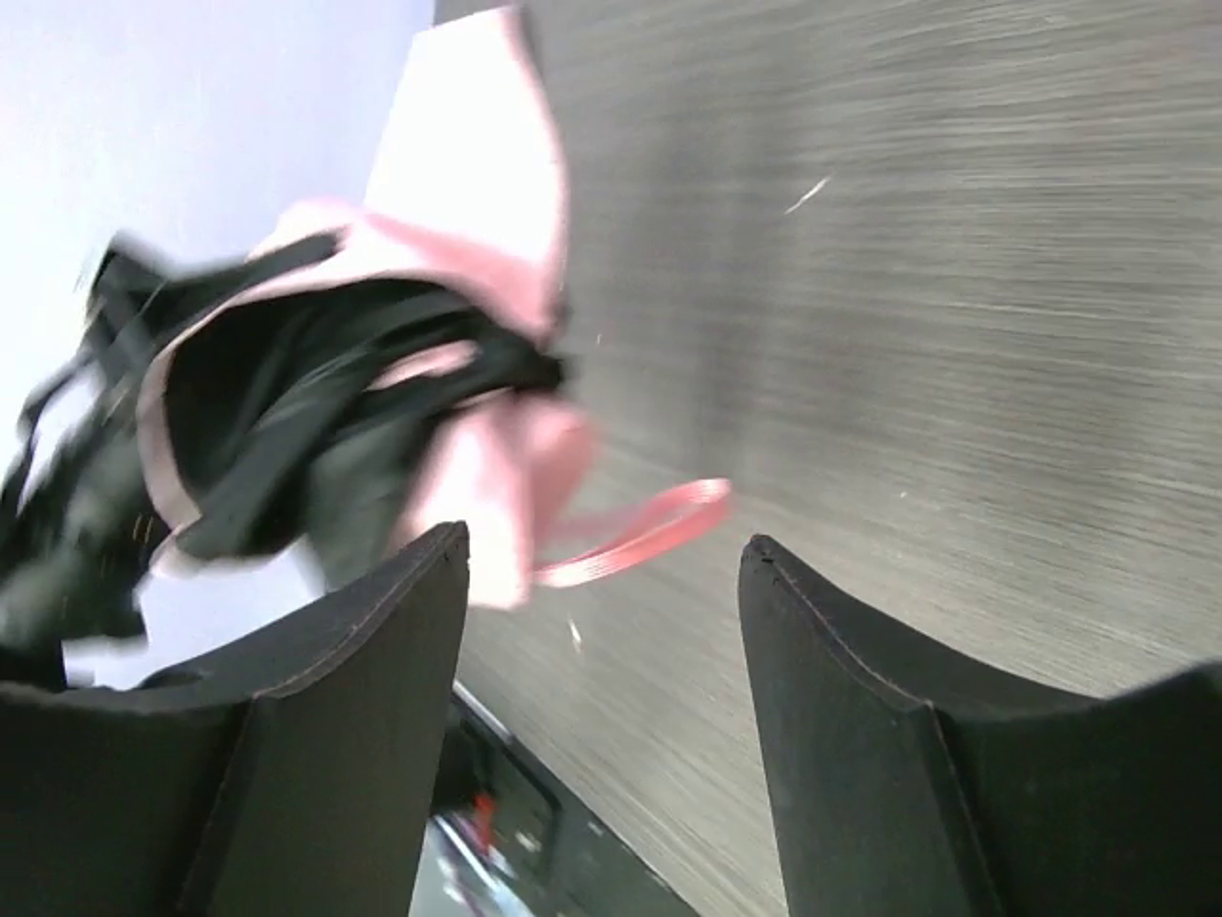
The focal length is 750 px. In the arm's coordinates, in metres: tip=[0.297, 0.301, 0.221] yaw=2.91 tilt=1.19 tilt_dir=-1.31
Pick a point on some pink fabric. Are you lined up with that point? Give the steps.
Pink fabric: at (464, 211)
Going straight down, the gripper lands at: (1016, 539)
Offset right in the image ≈ -0.105 m
Offset up in the image ≈ 0.111 m
Image right, in the arm's axes = (cos(yaw), sin(yaw)) = (cos(2.91), sin(2.91)) = (-0.973, 0.230)
Image up, in the arm's axes = (-sin(yaw), cos(yaw)) = (-0.230, -0.973)
Move = offset right · image right + offset up · image up = -0.105 · (-0.973, 0.230) + 0.111 · (-0.230, -0.973) = (0.077, -0.132) m
New position = tip + move = (0.297, 0.301) + (0.077, -0.132) = (0.374, 0.169) m
Length of the move = √(0.077² + (-0.132)²) = 0.153 m
Lined up (within 0.02 m)? 0.153 ≥ 0.02, so no
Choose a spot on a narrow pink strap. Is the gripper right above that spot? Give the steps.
Narrow pink strap: at (684, 511)
Going straight down, the gripper lands at: (1016, 539)
Offset right in the image ≈ -0.046 m
Offset up in the image ≈ 0.009 m
Image right, in the arm's axes = (cos(yaw), sin(yaw)) = (cos(2.91), sin(2.91)) = (-0.973, 0.230)
Image up, in the arm's axes = (-sin(yaw), cos(yaw)) = (-0.230, -0.973)
Move = offset right · image right + offset up · image up = -0.046 · (-0.973, 0.230) + 0.009 · (-0.230, -0.973) = (0.043, -0.019) m
New position = tip + move = (0.297, 0.301) + (0.043, -0.019) = (0.340, 0.282) m
Length of the move = √(0.043² + (-0.019)²) = 0.047 m
Lined up (within 0.02 m)? 0.047 ≥ 0.02, so no
